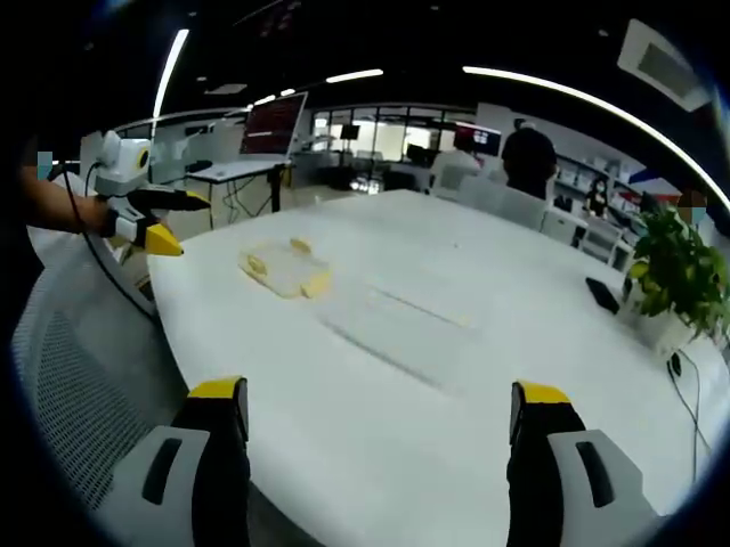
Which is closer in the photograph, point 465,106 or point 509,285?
point 509,285

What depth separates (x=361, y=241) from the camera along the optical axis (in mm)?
532

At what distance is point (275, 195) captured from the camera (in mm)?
867

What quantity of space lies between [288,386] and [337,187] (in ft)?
16.438

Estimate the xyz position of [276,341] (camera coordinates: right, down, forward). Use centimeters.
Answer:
(-11.2, 7.4, 25.5)

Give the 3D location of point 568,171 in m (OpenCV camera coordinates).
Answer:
(4.194, -2.290, 3.578)

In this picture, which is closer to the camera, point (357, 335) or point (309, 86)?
point (357, 335)

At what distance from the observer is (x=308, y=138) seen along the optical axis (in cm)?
483.2

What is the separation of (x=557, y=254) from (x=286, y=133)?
99.9cm

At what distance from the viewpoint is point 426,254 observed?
507 mm

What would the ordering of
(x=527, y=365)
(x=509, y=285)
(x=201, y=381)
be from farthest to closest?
1. (x=509, y=285)
2. (x=527, y=365)
3. (x=201, y=381)

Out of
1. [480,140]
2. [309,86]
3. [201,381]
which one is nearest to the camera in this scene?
[201,381]

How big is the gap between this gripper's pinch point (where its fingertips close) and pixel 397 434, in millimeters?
95

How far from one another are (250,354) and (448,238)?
0.548m

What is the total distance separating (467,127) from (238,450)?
381.5 centimetres

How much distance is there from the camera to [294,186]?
4618 mm

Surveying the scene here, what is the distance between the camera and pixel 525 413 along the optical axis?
0.228ft

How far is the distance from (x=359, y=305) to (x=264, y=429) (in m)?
0.207

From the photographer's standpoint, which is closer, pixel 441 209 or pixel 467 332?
pixel 467 332

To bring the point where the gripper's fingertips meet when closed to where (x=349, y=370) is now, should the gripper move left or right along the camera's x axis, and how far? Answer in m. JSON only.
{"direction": "left", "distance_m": 0.036}

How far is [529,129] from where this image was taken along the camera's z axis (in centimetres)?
175.9

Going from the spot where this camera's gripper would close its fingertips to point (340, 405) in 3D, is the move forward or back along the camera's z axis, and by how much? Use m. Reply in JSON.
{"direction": "forward", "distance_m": 0.071}

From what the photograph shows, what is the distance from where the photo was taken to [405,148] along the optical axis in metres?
4.770

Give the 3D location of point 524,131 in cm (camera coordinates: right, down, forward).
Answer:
(153.6, -149.7, 179.1)

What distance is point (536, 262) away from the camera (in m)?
0.570

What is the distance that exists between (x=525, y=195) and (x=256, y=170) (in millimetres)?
1119

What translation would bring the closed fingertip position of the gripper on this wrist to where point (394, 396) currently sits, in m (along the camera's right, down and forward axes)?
(0.008, 0.059, 0.085)
